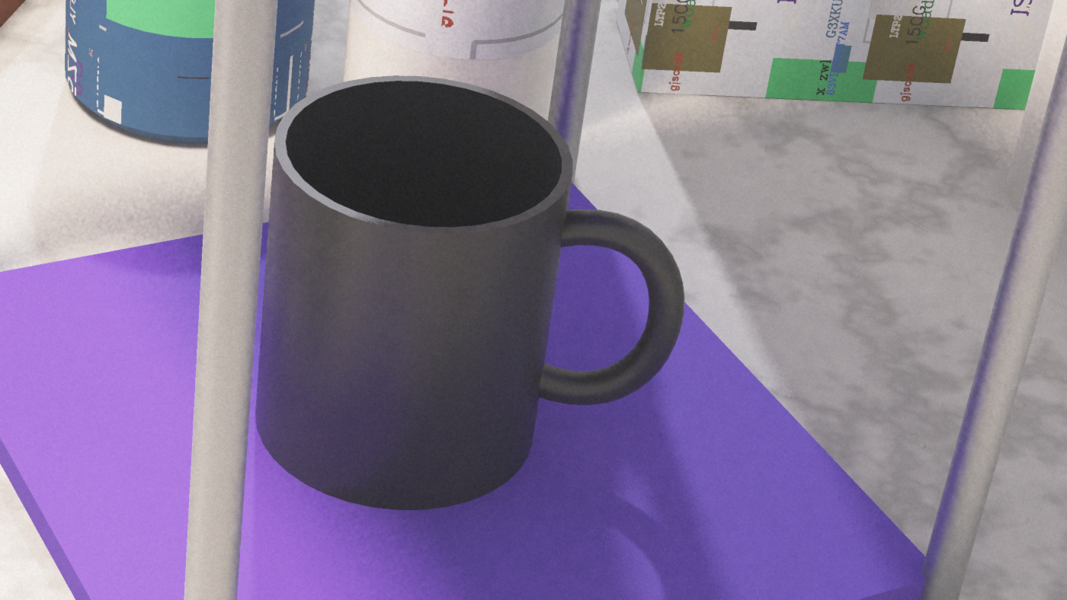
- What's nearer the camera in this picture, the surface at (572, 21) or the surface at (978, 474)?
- the surface at (978, 474)
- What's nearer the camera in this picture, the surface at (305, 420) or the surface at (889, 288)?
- the surface at (305, 420)
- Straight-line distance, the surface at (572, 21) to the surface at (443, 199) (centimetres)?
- 11.6 cm
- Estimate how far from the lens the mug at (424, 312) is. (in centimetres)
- 66.4 cm
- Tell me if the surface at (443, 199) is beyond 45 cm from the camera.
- yep
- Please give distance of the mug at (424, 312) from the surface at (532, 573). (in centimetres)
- 8.0 cm
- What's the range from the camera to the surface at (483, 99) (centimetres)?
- 71.3 cm
